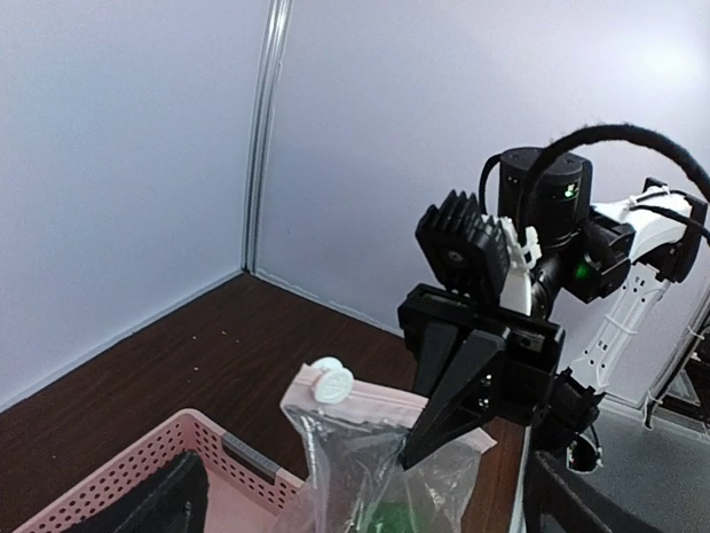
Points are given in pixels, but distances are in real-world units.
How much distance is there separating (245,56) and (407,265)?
1.857 ft

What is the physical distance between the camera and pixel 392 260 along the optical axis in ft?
2.660

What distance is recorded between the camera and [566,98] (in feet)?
1.859

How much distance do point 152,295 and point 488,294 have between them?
27.40 inches

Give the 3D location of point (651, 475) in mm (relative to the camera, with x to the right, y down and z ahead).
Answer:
(535, 372, 482)

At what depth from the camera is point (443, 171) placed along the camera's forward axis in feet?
2.320

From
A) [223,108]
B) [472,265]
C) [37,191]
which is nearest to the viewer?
[472,265]

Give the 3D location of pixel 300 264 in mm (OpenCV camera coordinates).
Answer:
(-130, -6, 918)

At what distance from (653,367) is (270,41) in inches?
42.56

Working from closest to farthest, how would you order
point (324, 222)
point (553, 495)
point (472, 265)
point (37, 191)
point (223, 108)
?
1. point (553, 495)
2. point (472, 265)
3. point (37, 191)
4. point (223, 108)
5. point (324, 222)

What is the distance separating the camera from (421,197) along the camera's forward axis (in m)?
0.743

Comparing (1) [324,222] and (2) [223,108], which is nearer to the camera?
(2) [223,108]

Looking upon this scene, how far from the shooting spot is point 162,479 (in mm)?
72

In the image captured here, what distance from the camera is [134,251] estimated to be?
0.630m

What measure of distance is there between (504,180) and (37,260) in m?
0.615

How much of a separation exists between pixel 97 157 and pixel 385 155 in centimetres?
52.9

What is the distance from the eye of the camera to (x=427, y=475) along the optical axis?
0.603 feet

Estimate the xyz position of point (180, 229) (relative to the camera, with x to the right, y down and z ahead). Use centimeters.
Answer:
(-35.4, -7.6, 72.6)

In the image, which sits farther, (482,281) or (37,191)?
(37,191)

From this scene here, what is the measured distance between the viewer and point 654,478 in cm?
47.4

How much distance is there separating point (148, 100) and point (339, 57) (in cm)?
39.0

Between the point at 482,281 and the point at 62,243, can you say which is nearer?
the point at 482,281

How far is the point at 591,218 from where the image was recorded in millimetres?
300
